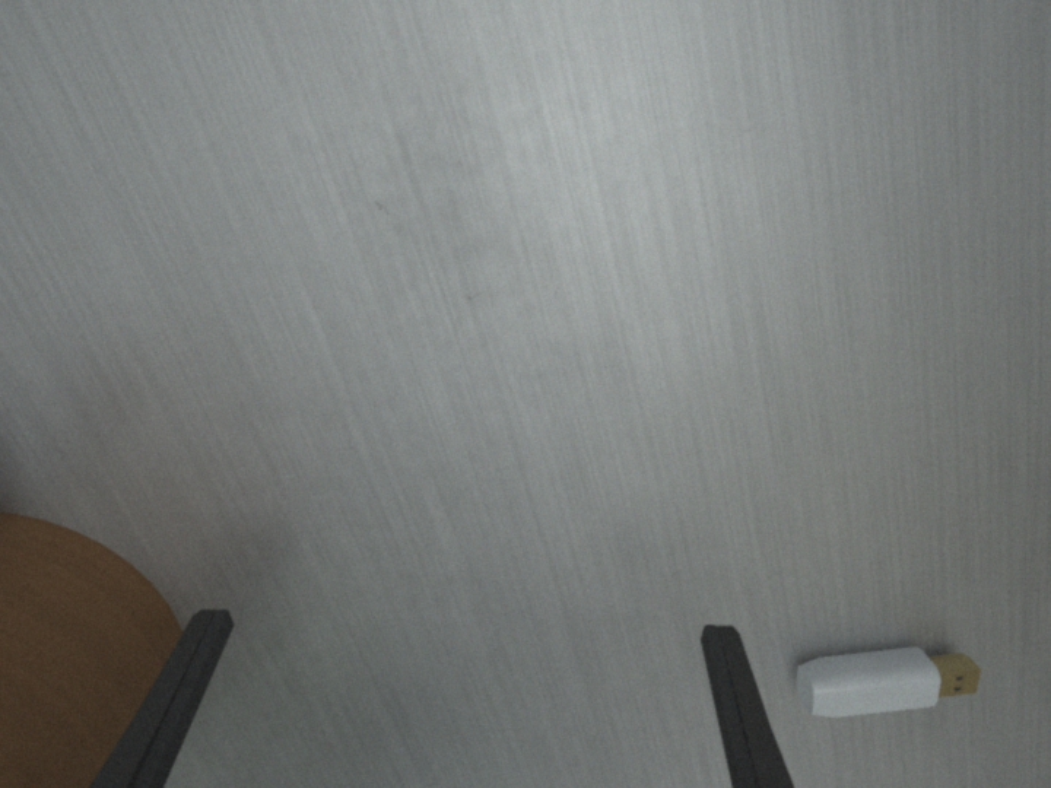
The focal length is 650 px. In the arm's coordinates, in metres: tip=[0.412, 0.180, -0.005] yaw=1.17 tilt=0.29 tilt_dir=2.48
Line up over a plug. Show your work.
Plug: at (883, 682)
Spot straight below the gripper: (470, 510)
Gap right in the image ≈ 0.105 m
Gap up in the image ≈ -0.045 m
Image right, in the arm's axes = (cos(yaw), sin(yaw)) = (cos(1.17), sin(1.17)) = (0.390, 0.921)
Image up, in the arm's axes = (-sin(yaw), cos(yaw)) = (-0.921, 0.390)
Move = gap right × image right + gap up × image up = 0.105 × (0.390, 0.921) + (-0.045) × (-0.921, 0.390) = (0.082, 0.079) m
Goal = tip + move = (0.412, 0.180) + (0.082, 0.079) = (0.494, 0.259) m
Distance to move = √(0.082² + 0.079²) = 0.114 m
Already lined up (within 0.02 m)? 0.114 ≥ 0.02, so no
